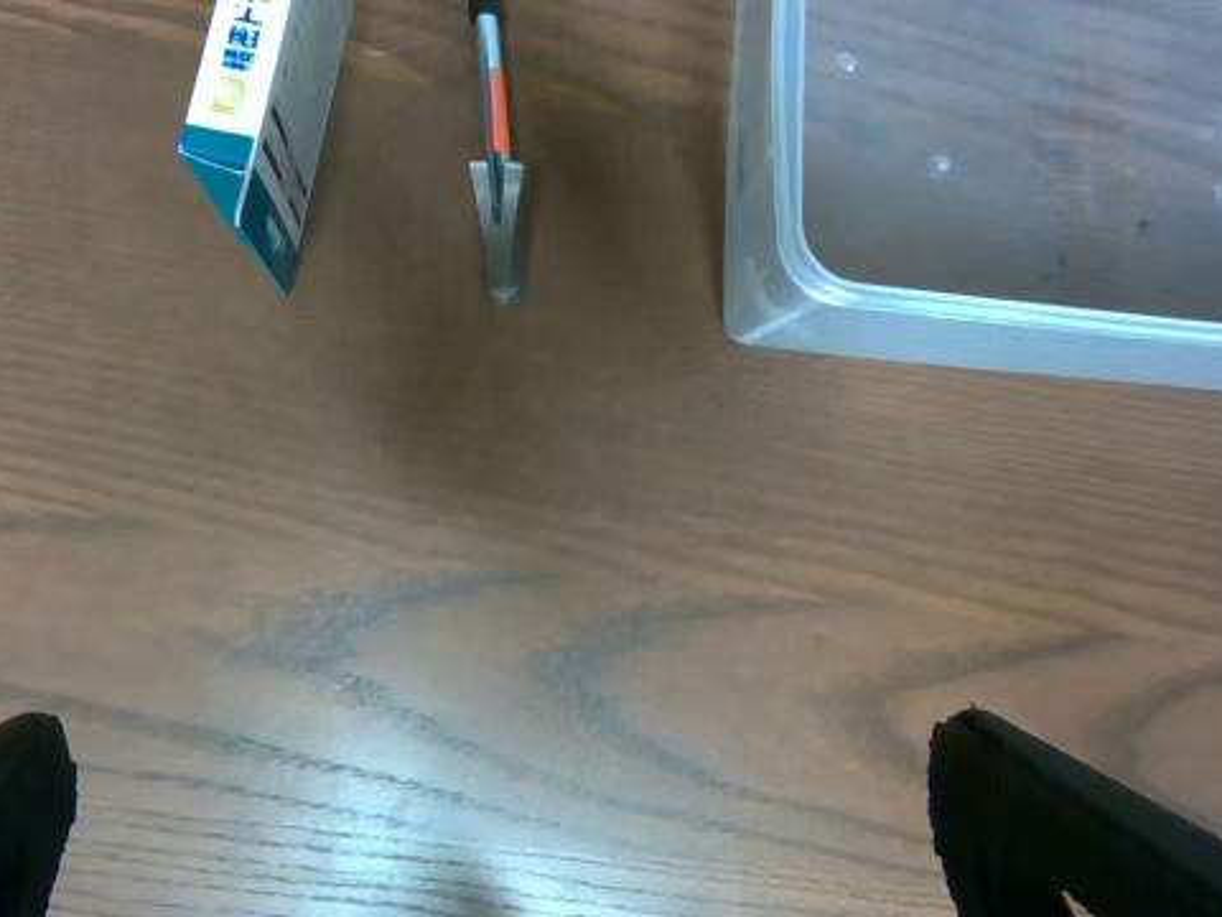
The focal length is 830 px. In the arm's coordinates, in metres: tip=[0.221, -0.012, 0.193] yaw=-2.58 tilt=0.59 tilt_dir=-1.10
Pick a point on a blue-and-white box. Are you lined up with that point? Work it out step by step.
Blue-and-white box: pixel (273, 49)
Spot straight below the gripper: (482, 626)
Gap right in the image ≈ -0.066 m
Gap up in the image ≈ 0.169 m
Image right, in the arm's axes = (cos(yaw), sin(yaw)) = (cos(-2.58), sin(-2.58)) = (-0.846, -0.533)
Image up, in the arm's axes = (-sin(yaw), cos(yaw)) = (0.533, -0.846)
Move = gap right × image right + gap up × image up = -0.066 × (-0.846, -0.533) + 0.169 × (0.533, -0.846) = (0.146, -0.108) m
New position = tip + move = (0.221, -0.012) + (0.146, -0.108) = (0.367, -0.120) m
Distance to move = √(0.146² + (-0.108)²) = 0.182 m
Lined up (within 0.02 m)? 0.182 ≥ 0.02, so no
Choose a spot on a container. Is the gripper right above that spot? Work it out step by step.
Container: pixel (1032, 174)
Spot straight below the gripper: (482, 626)
Gap right in the image ≈ 0.216 m
Gap up in the image ≈ 0.181 m
Image right, in the arm's axes = (cos(yaw), sin(yaw)) = (cos(-2.58), sin(-2.58)) = (-0.846, -0.533)
Image up, in the arm's axes = (-sin(yaw), cos(yaw)) = (0.533, -0.846)
Move = gap right × image right + gap up × image up = 0.216 × (-0.846, -0.533) + 0.181 × (0.533, -0.846) = (-0.086, -0.268) m
New position = tip + move = (0.221, -0.012) + (-0.086, -0.268) = (0.135, -0.280) m
Distance to move = √((-0.086)² + (-0.268)²) = 0.281 m
Lined up (within 0.02 m)? 0.281 ≥ 0.02, so no
